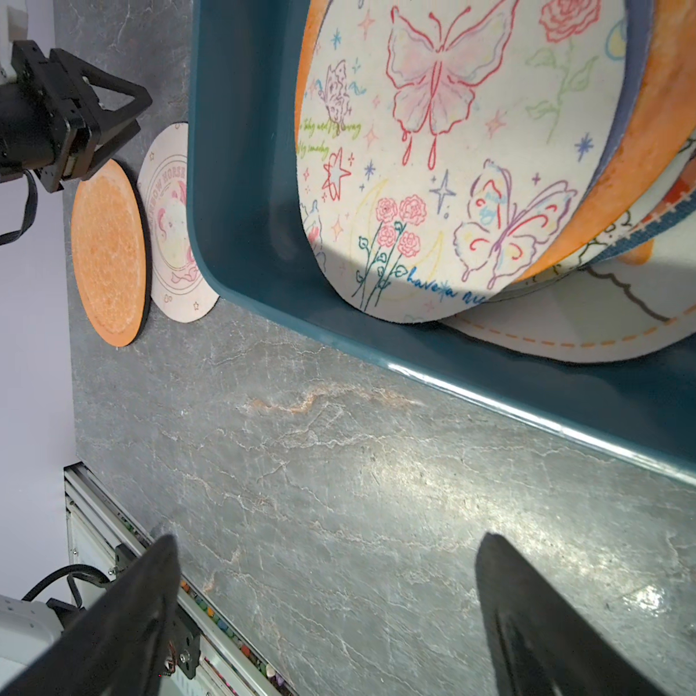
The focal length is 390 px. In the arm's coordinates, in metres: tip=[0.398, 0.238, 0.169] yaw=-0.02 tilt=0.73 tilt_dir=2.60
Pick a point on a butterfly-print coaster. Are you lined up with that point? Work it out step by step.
Butterfly-print coaster: pixel (447, 151)
Where the gripper would land if lowered straight down: (497, 410)
Gap right in the image ≈ -0.021 m
Gap up in the image ≈ 0.123 m
Image right, in the arm's axes = (cos(yaw), sin(yaw)) = (cos(-0.02), sin(-0.02)) = (1.000, -0.020)
Image up, in the arm's axes = (-sin(yaw), cos(yaw)) = (0.020, 1.000)
Move = gap right × image right + gap up × image up = -0.021 × (1.000, -0.020) + 0.123 × (0.020, 1.000) = (-0.019, 0.123) m
Target = tip + move = (0.398, 0.238) + (-0.019, 0.123) = (0.379, 0.361) m
Distance to move = √((-0.019)² + 0.123²) = 0.124 m
Lined up (within 0.02 m)? 0.124 ≥ 0.02, so no
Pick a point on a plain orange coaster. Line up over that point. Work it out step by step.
Plain orange coaster: pixel (659, 138)
Where the gripper would land if lowered straight down: (497, 410)
Gap right in the image ≈ 0.057 m
Gap up in the image ≈ 0.114 m
Image right, in the arm's axes = (cos(yaw), sin(yaw)) = (cos(-0.02), sin(-0.02)) = (1.000, -0.020)
Image up, in the arm's axes = (-sin(yaw), cos(yaw)) = (0.020, 1.000)
Move = gap right × image right + gap up × image up = 0.057 × (1.000, -0.020) + 0.114 × (0.020, 1.000) = (0.059, 0.113) m
Target = tip + move = (0.398, 0.238) + (0.059, 0.113) = (0.457, 0.351) m
Distance to move = √(0.059² + 0.113²) = 0.127 m
Lined up to begin with (within 0.02 m)? 0.127 ≥ 0.02, so no
